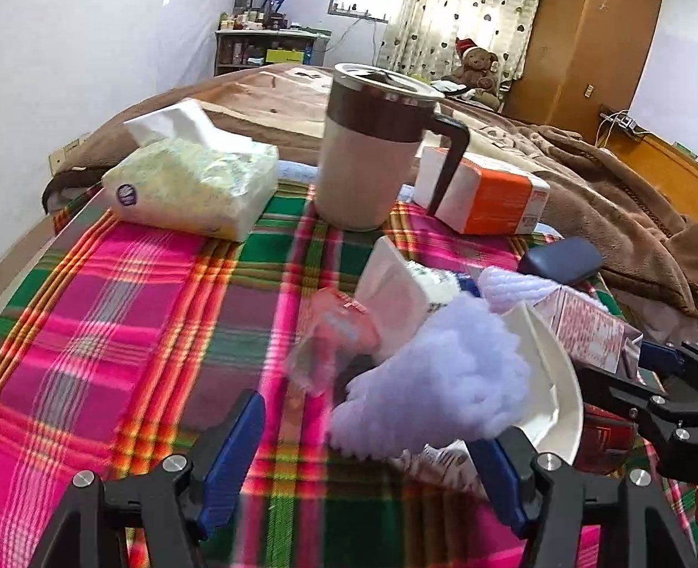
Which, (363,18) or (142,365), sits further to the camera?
(363,18)

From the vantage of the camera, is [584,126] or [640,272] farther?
[584,126]

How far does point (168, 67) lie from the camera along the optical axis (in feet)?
4.597

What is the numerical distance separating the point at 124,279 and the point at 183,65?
2032 mm

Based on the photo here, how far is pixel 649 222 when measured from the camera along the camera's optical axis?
799 millimetres

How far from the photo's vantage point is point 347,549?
11.4 centimetres

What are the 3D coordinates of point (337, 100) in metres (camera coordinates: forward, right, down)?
(0.228, -0.010, -0.137)

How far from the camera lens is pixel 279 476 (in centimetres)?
13.4

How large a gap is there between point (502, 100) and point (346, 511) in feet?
9.232

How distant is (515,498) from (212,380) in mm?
151

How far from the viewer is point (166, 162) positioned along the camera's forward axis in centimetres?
22.3

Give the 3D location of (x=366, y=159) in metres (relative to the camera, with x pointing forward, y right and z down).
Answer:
(0.248, 0.012, -0.095)

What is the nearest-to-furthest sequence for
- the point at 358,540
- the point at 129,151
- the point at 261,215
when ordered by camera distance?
1. the point at 358,540
2. the point at 261,215
3. the point at 129,151

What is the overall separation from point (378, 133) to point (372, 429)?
19.9 centimetres

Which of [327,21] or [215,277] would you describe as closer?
[215,277]

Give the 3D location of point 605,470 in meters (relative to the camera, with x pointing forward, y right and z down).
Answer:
(0.124, 0.138, 0.099)

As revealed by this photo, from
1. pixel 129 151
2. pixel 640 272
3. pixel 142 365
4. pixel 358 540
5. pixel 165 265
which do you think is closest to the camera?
pixel 358 540

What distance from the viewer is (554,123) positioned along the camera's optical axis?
1592mm

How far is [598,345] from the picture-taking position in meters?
0.140

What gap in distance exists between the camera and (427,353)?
10.5 centimetres

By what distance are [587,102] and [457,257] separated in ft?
6.761

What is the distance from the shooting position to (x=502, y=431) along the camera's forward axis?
3.31 inches

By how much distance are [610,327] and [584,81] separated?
213.3 cm
